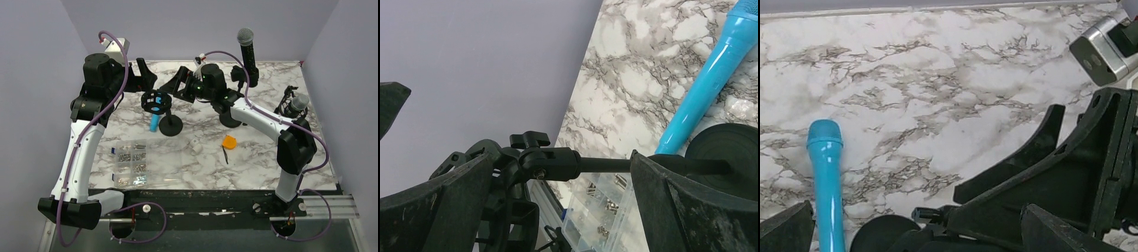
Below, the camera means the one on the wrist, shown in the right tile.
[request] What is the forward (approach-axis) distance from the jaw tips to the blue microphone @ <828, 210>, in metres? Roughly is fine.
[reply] Around 0.17 meters
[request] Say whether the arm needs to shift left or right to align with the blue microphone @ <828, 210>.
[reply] Left
